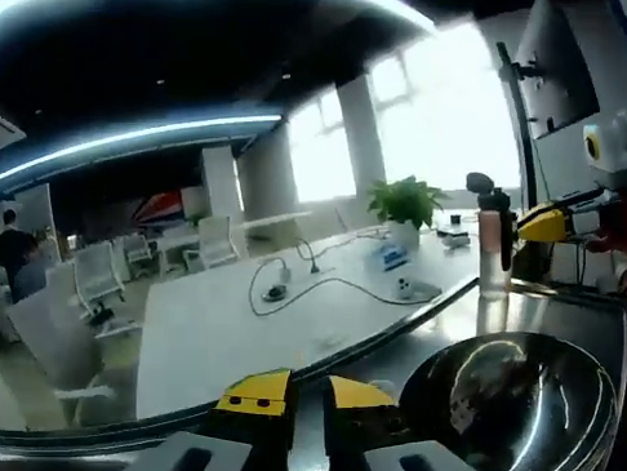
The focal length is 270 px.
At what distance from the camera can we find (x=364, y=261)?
1097mm

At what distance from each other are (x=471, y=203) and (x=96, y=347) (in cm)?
335.4

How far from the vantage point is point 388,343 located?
40.8 centimetres

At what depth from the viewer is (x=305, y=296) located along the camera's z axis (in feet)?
2.67

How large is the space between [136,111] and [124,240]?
2.74m

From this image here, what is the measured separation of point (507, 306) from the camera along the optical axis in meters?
0.42

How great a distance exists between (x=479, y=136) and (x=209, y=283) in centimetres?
280.4

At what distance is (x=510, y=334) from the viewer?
21.2cm

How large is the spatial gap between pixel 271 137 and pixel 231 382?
5587 millimetres

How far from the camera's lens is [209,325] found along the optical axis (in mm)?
679

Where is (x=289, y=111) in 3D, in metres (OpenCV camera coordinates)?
(-0.428, -2.356, 4.802)

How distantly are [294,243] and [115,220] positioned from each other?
3.59 m

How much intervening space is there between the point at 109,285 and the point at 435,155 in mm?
3828

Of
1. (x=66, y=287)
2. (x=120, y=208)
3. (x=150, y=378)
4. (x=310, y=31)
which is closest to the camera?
(x=150, y=378)

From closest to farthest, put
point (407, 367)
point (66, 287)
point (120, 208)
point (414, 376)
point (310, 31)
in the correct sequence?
point (414, 376) < point (407, 367) < point (66, 287) < point (310, 31) < point (120, 208)

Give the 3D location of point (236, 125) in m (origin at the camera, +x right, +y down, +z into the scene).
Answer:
(-1.441, -2.116, 4.792)

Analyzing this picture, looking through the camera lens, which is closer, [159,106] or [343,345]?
[343,345]

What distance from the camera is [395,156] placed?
10.940 ft

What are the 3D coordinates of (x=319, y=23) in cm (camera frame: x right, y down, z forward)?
(9.9, -230.1, 230.9)

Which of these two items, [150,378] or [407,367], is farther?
[150,378]

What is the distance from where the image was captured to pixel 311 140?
4.55m

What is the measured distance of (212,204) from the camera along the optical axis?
5.33m

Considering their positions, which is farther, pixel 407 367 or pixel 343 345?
pixel 343 345
